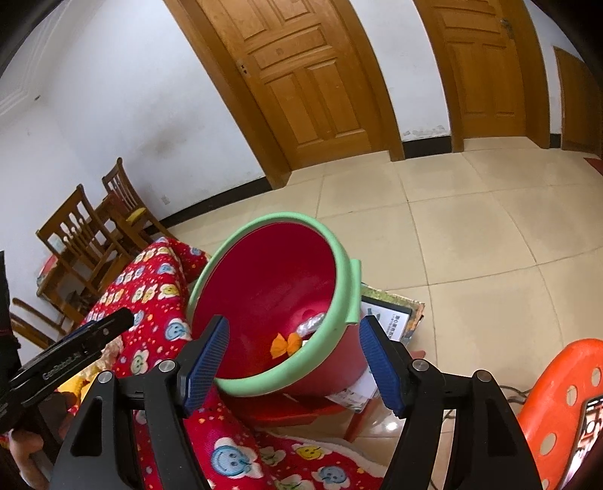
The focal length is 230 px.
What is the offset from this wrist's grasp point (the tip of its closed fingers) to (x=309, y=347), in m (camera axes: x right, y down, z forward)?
(0.010, 0.041, 0.062)

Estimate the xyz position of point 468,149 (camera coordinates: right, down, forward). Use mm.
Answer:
(1141, -717, 1102)

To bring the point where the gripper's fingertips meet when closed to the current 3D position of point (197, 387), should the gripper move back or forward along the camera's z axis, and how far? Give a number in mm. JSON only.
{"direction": "back", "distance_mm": 60}

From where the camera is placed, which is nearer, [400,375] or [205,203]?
[400,375]

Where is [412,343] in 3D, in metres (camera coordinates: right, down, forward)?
(0.354, 0.258, 0.611)

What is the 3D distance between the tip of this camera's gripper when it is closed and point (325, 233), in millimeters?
154

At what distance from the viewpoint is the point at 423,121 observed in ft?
3.564

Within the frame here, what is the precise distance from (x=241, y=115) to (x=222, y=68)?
37.9 cm

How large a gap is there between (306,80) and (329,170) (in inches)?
26.95

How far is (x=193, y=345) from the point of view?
85 mm

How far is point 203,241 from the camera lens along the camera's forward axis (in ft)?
5.420

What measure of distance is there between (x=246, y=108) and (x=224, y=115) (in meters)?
0.159

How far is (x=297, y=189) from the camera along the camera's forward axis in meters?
1.572

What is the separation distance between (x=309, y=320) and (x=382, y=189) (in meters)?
0.989

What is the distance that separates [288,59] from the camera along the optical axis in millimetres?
1127

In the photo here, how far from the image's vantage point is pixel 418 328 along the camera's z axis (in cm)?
63.3

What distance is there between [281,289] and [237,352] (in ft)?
0.476

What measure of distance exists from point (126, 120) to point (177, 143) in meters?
0.610

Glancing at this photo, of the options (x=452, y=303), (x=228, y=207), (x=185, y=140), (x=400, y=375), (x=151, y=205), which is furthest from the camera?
(x=151, y=205)

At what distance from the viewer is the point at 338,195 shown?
1315mm

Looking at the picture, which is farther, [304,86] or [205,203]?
[205,203]

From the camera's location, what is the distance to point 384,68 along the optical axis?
90.0 cm

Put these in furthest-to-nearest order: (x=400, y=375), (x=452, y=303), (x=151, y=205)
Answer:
(x=151, y=205) > (x=452, y=303) > (x=400, y=375)

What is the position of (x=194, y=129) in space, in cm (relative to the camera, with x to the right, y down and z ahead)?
(-74.9, -94.5, 141.3)

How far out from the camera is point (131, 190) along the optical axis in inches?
57.68

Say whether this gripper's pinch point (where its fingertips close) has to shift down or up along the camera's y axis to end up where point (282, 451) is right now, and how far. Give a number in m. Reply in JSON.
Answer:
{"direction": "down", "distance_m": 0.149}

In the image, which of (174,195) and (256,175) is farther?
(174,195)
